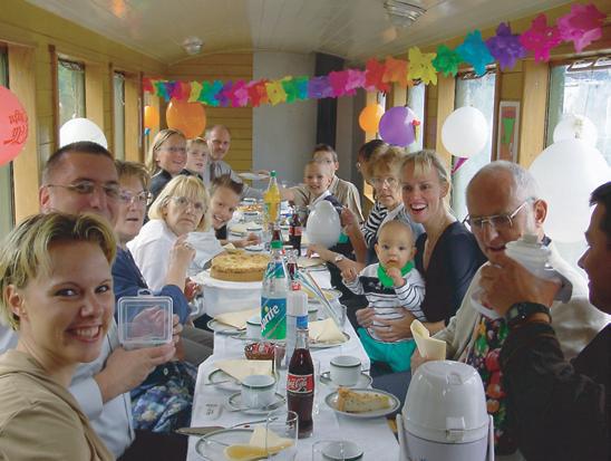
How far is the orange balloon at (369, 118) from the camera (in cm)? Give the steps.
Edge pixels: (376, 102), (366, 133)
Physical size ~ 36.4 cm
Size in the image = sqrt((376 - 366)**2 + (133 - 102)**2) = 33 px
Focal length ~ 660 px
Depth = focal length * physical size / size in the image = 660 * 36.4 / 33 = 728.0 cm
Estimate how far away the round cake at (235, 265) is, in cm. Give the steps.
Edge pixels: (209, 266), (267, 265)
Physical size ~ 27.2 cm
Size in the image = sqrt((267 - 209)**2 + (266 - 265)**2) = 58 px
Depth = focal length * physical size / size in the image = 660 * 27.2 / 58 = 309.5 cm
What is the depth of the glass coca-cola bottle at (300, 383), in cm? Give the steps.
Edge pixels: (301, 328), (300, 438)
Physical size ~ 28.5 cm
Size in the image = sqrt((301 - 300)**2 + (438 - 328)**2) = 110 px
Depth = focal length * physical size / size in the image = 660 * 28.5 / 110 = 171.0 cm
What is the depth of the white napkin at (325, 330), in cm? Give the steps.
Edge pixels: (308, 337), (346, 337)
Physical size ~ 14.0 cm
Size in the image = 346 - 308 = 38 px
Depth = focal length * physical size / size in the image = 660 * 14.0 / 38 = 243.2 cm
